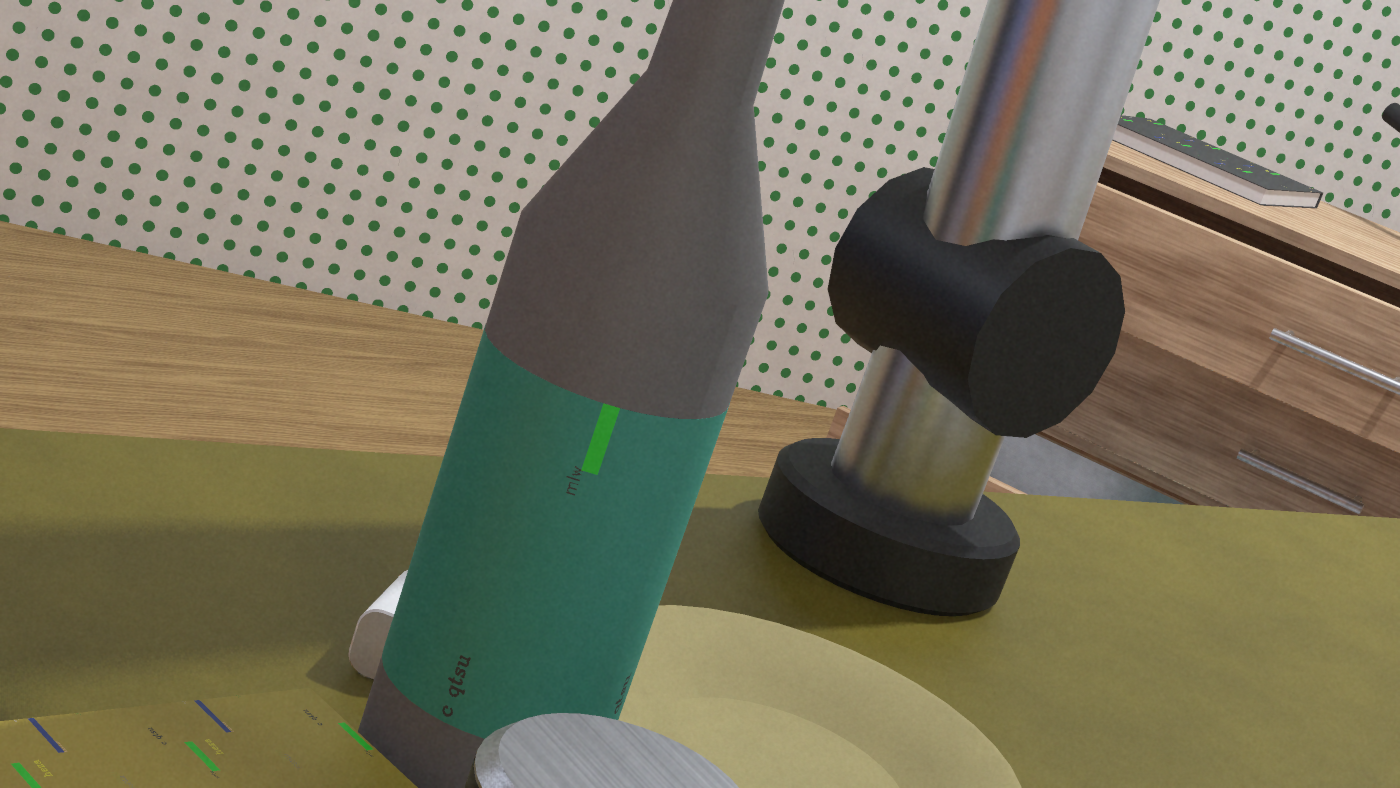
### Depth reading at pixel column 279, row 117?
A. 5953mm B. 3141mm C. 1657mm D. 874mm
B.

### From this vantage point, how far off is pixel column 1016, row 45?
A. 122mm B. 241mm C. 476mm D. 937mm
D.

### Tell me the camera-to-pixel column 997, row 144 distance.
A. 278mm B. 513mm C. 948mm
C.

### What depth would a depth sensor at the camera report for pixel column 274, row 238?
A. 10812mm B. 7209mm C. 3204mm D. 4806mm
C.

